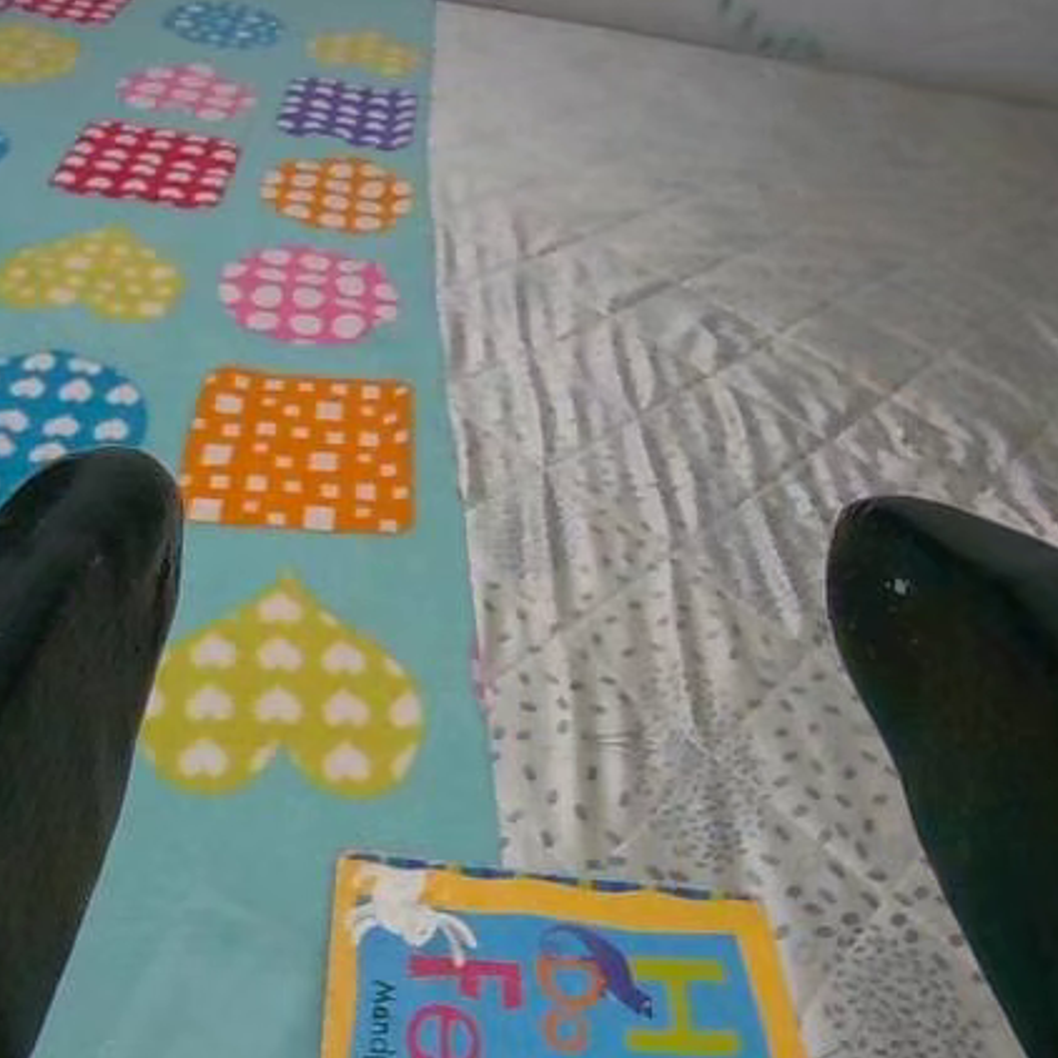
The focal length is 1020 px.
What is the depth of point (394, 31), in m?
1.14
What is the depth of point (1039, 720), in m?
0.07
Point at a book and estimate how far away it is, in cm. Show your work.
Location: (562, 971)
Opposite edges: (332, 957), (780, 957)
Span in the image = 780 - 332 = 448 px
True span ≈ 17.8 cm
Depth = focal length · true span / span in the image = 1020 · 17.8 / 448 = 40.5 cm
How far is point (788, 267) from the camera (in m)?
0.88
